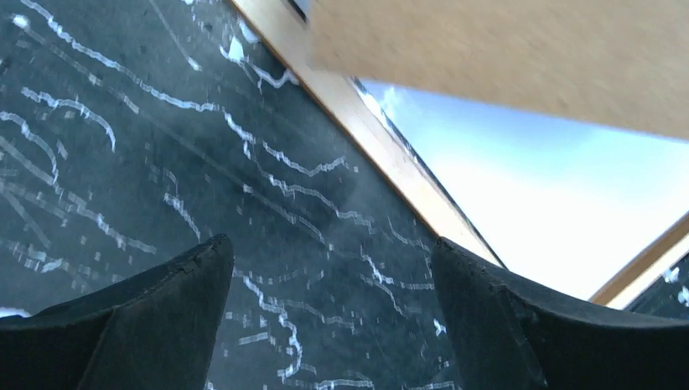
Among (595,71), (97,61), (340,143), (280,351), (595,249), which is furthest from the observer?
(595,249)

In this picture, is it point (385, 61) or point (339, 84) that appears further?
point (339, 84)

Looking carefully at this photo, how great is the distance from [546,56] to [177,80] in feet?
0.482

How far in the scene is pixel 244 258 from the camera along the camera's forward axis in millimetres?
198

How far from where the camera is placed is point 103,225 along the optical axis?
0.566ft

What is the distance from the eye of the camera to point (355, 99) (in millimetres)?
184

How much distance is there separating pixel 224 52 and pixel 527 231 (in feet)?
0.703

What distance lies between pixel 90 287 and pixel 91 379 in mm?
146

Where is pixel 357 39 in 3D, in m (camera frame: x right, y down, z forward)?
(0.003, -0.034, 0.080)

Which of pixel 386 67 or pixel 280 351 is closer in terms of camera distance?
pixel 386 67

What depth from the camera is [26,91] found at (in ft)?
0.484

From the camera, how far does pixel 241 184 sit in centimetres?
18.5

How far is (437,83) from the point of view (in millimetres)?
83

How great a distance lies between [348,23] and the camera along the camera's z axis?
0.079 metres

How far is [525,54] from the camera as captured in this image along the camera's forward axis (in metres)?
0.078

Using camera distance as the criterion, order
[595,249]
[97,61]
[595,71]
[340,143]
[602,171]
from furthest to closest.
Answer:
[595,249]
[602,171]
[340,143]
[97,61]
[595,71]

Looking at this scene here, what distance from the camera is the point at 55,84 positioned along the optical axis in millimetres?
150

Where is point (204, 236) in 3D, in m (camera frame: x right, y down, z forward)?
(-0.073, 0.022, 0.188)

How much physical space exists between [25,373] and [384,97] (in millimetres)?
172

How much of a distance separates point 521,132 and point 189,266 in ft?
0.648

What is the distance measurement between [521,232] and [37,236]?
275 millimetres

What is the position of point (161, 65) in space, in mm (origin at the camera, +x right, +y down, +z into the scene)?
(-81, -58, 158)

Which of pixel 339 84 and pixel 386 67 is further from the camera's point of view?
pixel 339 84
